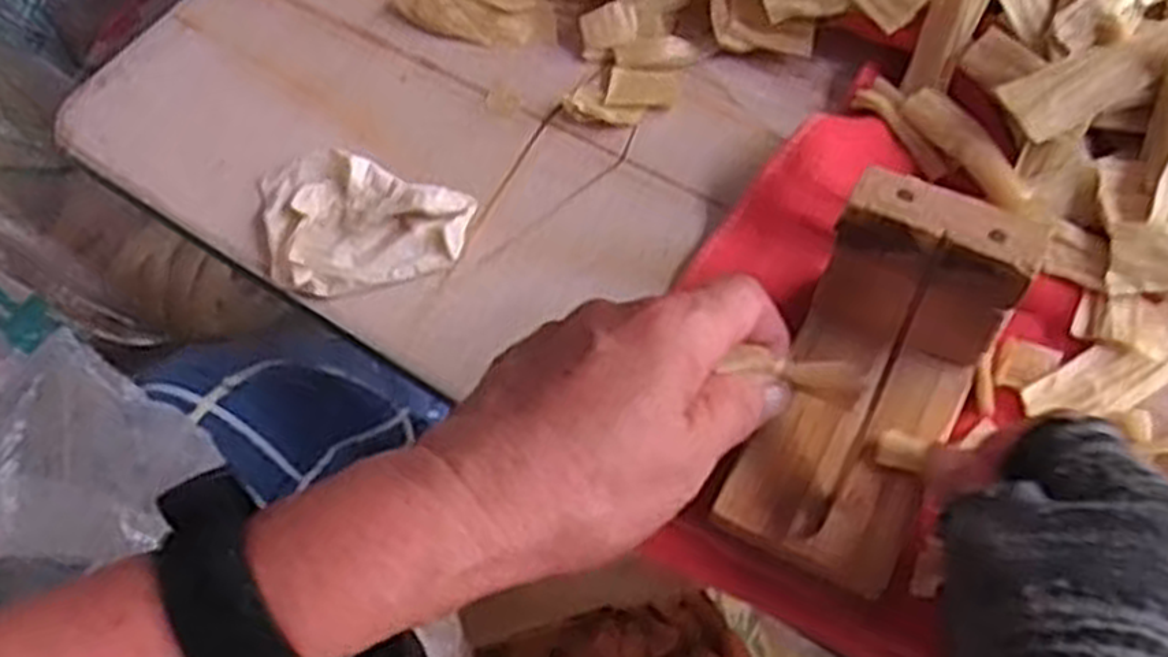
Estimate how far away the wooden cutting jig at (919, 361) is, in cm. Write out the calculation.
Edge pixels: (962, 194), (787, 560)
Actual size ≈ 12.8 cm
Apparent size = √((962 - 787)² + (560 - 194)²) = 406 px
Focal length ≈ 1080 px
Distance = focal length × actual size / apparent size = 1080 × 12.8 / 406 = 34.0 cm
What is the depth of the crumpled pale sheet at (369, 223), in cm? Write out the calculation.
Edge pixels: (261, 213), (475, 213)
Actual size ≈ 8.5 cm
Apparent size = 475 - 261 = 214 px
Distance = focal length × actual size / apparent size = 1080 × 8.5 / 214 = 42.9 cm
